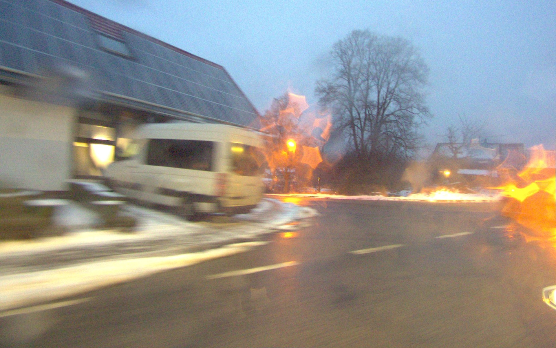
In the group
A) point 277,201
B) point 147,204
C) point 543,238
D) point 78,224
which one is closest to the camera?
point 78,224

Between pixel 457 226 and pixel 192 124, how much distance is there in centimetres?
824

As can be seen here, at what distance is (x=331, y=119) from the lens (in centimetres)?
3815

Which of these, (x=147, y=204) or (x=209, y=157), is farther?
(x=147, y=204)

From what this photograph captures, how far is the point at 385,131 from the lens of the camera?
1520 inches

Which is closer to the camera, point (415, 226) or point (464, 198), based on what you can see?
point (415, 226)

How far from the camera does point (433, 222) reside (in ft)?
30.3

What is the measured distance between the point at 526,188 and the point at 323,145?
4996 centimetres

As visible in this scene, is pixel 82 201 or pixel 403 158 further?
pixel 403 158

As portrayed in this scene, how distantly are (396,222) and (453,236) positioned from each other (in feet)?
6.59

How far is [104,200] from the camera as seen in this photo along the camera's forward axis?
5.85m

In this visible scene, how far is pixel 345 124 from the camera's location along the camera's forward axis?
3408cm

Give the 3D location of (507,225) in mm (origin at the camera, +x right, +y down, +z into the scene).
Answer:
(7029, 1456, 8809)

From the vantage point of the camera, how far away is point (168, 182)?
7961mm

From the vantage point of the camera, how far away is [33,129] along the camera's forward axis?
9.12 m

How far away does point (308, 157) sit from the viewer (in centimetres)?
3925

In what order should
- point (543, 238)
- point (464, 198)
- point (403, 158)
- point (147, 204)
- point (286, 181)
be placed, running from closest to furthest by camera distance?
point (543, 238) < point (147, 204) < point (464, 198) < point (403, 158) < point (286, 181)

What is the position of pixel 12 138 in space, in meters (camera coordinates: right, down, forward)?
(-8.23, -1.12, 8.78)

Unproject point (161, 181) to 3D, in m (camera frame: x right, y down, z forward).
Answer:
(-3.39, 0.16, 8.11)

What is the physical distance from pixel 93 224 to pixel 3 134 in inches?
238

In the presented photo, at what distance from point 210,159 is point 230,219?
181 centimetres

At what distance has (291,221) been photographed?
827 cm

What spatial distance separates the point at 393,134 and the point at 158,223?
117 feet
